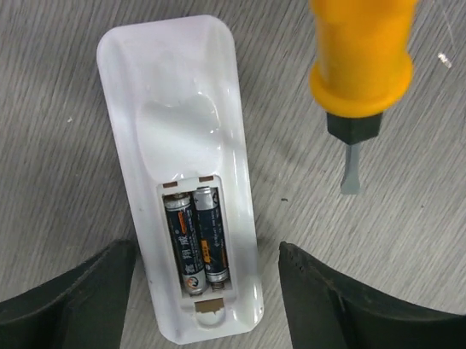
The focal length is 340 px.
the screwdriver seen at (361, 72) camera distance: 2.2 inches.
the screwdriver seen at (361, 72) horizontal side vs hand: Right.
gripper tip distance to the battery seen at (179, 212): 1.0 inches.
